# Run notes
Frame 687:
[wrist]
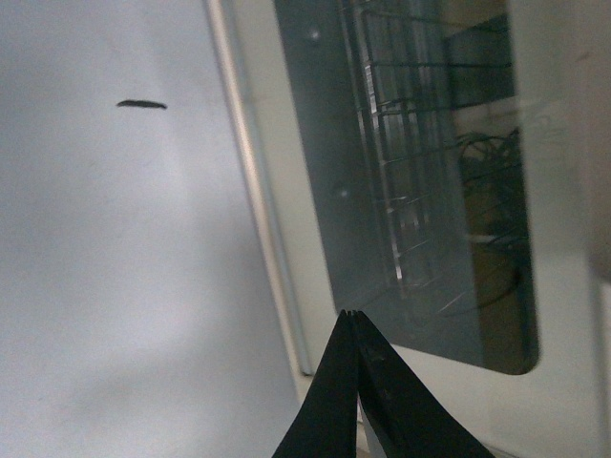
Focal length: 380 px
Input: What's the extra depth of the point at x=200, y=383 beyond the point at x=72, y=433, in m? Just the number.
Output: 0.041
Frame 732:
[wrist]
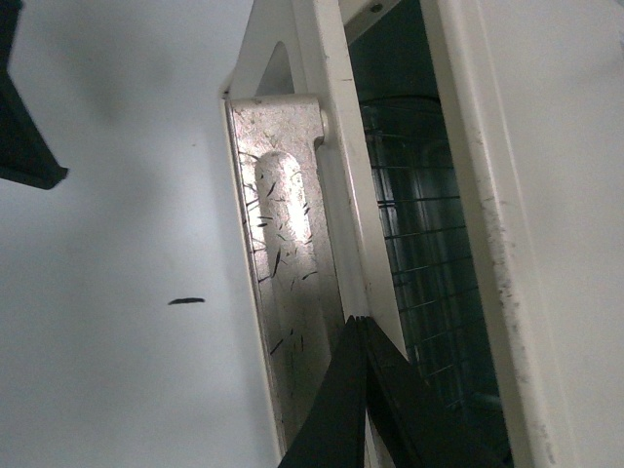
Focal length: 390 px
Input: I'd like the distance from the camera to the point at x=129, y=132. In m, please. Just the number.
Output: 0.253
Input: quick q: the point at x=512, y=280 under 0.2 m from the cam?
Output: Yes
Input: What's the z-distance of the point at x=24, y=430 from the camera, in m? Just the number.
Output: 0.206
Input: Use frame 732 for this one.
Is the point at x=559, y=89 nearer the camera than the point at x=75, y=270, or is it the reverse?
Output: point at x=559, y=89
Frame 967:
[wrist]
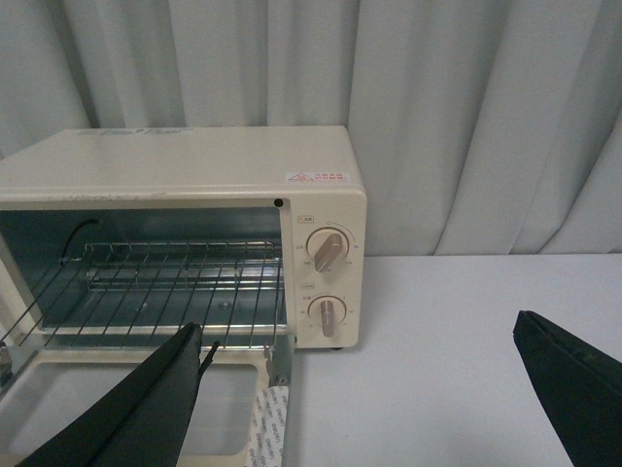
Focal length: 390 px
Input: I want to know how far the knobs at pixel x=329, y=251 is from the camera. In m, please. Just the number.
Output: 0.326
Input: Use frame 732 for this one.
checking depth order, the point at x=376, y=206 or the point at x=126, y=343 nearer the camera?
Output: point at x=376, y=206
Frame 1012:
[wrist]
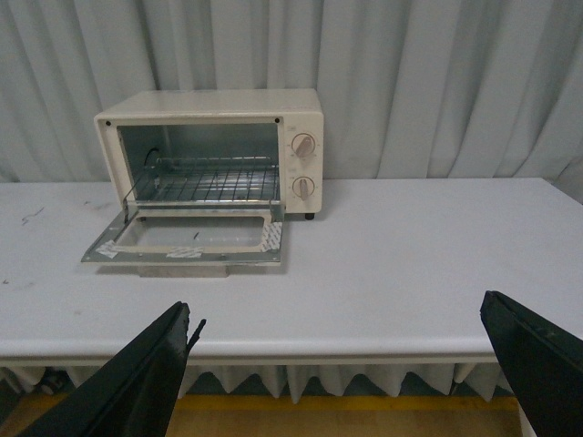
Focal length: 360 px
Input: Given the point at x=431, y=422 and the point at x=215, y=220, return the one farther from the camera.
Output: point at x=431, y=422
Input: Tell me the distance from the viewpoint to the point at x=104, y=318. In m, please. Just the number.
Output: 0.469
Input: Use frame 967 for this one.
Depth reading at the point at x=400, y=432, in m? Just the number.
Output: 0.353
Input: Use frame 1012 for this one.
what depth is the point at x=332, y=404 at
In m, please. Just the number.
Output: 1.033
